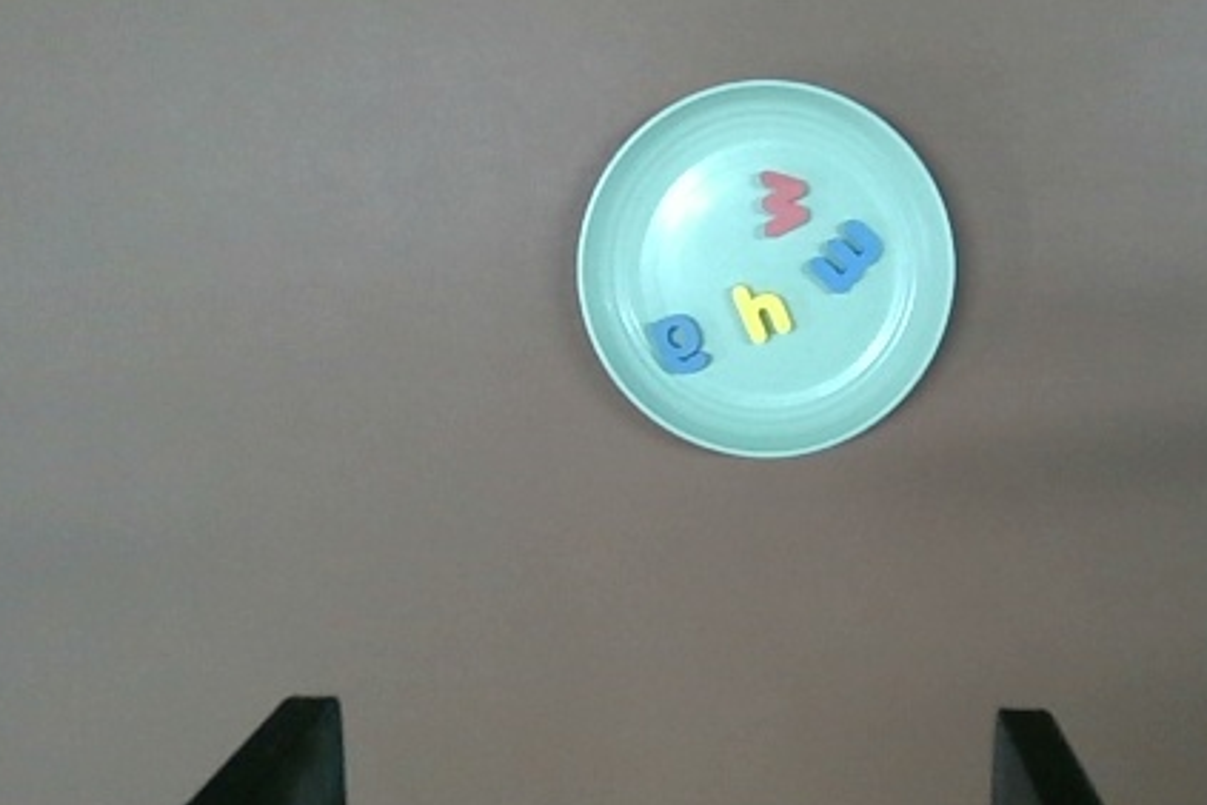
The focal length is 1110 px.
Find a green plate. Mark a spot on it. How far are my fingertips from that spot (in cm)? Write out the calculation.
Where the fingertips would meet: pixel (670, 764), depth: about 16.4 cm
Green plate: pixel (766, 241), depth: about 60.6 cm
Forward = object depth - fingertip depth = 60.6 - 16.4 = 44.2 cm
Right of the fingertips: about 2.5 cm
Down from the fingertips: about -11.9 cm
Straight-line distance = sqrt(forward^2 + right^2 + down^2) = sqrt(44.2^2 + 2.5^2 + (-11.9)^2) = 45.8 cm
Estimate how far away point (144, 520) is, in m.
0.645
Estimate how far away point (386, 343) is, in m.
0.627
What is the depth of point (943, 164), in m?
0.603
